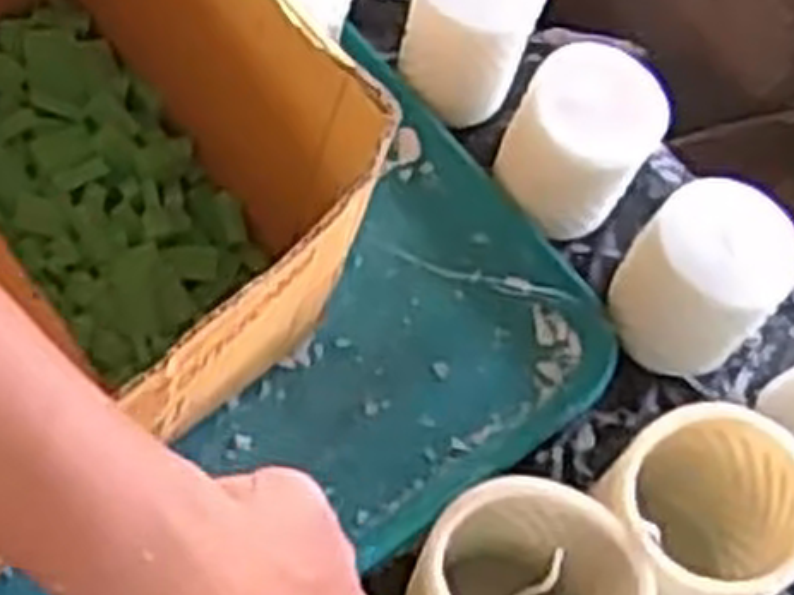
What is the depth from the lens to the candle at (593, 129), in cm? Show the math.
Opposite edges: (636, 59), (524, 213)
Actual size parallel to the image plane ≈ 10.0 cm
Size in the image = sqrt((636 - 524)^2 + (213 - 59)^2) = 190 px
Focal length ≈ 1360 px
Depth = focal length * actual size / size in the image = 1360 * 10.0 / 190 = 71.6 cm
